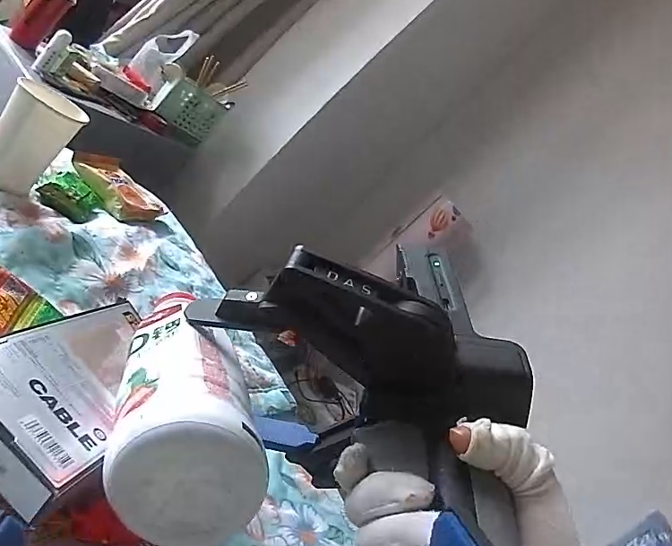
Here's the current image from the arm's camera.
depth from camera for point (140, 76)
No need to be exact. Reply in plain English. Close to 4 ft.
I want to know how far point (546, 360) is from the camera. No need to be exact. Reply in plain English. It's roughly 6 ft from the lens.
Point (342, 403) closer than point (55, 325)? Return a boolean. False
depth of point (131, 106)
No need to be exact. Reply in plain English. Point (131, 106) sits about 4 ft away.
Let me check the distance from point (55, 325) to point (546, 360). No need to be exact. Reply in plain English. About 6 ft.
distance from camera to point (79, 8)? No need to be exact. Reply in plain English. It's roughly 4 ft from the lens.
